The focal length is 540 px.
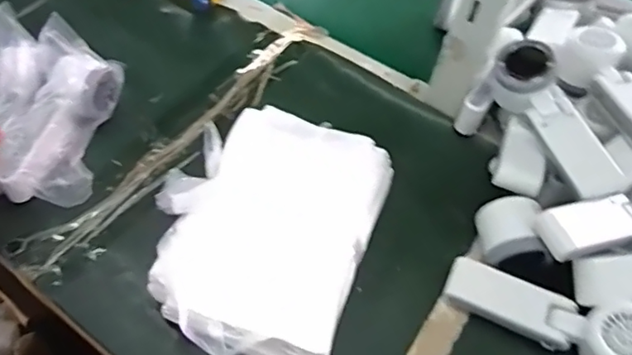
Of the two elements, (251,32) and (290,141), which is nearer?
(290,141)

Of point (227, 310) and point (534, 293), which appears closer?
point (227, 310)

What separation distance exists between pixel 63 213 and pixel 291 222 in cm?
22.2

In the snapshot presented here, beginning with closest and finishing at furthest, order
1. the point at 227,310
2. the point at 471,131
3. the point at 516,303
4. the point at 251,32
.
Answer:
the point at 227,310, the point at 516,303, the point at 471,131, the point at 251,32

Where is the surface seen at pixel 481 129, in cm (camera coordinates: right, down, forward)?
(18.1, -5.4, 61.5)

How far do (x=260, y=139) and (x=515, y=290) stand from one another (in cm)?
25.9

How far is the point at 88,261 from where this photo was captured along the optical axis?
1.586 feet

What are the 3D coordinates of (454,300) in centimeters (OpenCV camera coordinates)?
(12.0, 10.7, 48.9)

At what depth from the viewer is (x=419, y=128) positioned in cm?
61.2

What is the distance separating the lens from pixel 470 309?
1.596 feet

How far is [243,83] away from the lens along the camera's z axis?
622mm

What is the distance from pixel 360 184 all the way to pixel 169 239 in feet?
0.587

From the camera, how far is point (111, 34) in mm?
644

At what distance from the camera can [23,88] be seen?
1.746 ft

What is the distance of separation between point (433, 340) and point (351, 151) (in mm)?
181

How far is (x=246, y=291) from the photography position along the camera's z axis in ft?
1.441

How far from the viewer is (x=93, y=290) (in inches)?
18.91

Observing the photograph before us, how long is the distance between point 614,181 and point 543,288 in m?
0.116

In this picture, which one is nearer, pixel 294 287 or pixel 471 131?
pixel 294 287

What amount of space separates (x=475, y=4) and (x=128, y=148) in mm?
370

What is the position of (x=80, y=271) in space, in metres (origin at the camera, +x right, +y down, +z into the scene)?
(-0.212, 0.084, 0.478)

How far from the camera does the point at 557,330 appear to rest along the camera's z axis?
1.521 ft

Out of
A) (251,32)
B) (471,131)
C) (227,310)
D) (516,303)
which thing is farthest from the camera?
(251,32)
